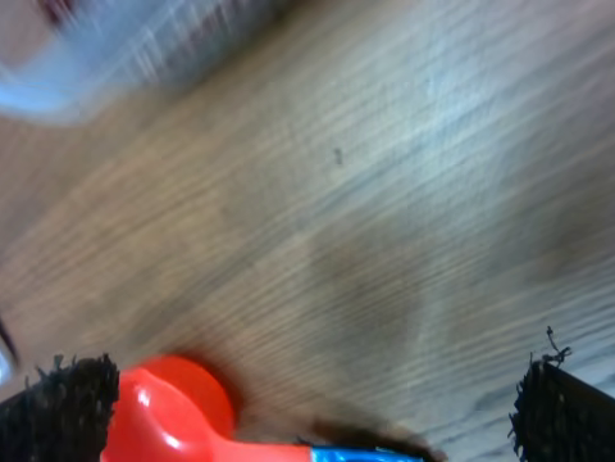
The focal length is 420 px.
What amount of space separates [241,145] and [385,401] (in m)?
0.119

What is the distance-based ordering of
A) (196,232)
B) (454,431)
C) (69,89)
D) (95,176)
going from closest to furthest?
(69,89), (454,431), (196,232), (95,176)

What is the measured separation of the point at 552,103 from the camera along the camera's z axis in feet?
0.410

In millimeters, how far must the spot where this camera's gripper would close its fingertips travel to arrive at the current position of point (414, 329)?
72

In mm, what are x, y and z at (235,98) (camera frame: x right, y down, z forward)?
(-30, -54, 172)

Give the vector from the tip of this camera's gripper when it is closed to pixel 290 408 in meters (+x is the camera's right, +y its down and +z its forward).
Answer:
(-0.011, 0.045, 0.092)

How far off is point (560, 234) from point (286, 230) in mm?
99

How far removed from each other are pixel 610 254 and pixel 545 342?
0.116ft

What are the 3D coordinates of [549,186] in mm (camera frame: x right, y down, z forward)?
(77, -14, 129)

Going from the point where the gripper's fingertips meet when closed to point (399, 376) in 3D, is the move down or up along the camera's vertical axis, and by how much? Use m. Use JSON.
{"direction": "down", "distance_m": 0.023}

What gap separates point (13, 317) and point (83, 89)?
0.693 feet

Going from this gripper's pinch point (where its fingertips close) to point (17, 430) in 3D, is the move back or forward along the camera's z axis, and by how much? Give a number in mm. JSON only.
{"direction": "back", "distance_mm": 29}

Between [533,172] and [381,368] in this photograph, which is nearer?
[533,172]

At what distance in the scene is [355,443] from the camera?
17.5 cm

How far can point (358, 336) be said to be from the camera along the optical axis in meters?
0.166

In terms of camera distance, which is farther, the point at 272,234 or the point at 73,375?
the point at 272,234

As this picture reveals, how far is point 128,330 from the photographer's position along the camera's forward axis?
22.2cm

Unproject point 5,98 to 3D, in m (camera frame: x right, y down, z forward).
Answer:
(-0.085, -0.037, 0.119)

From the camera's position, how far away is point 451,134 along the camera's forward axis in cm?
13.9

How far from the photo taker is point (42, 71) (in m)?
0.110

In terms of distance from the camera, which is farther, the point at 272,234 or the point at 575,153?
the point at 272,234

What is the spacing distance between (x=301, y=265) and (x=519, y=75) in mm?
103

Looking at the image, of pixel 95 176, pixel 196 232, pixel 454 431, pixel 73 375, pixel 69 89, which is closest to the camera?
pixel 73 375

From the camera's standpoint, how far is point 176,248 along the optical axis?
7.81 inches

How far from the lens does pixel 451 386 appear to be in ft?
0.503

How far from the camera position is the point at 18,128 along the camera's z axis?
0.232m
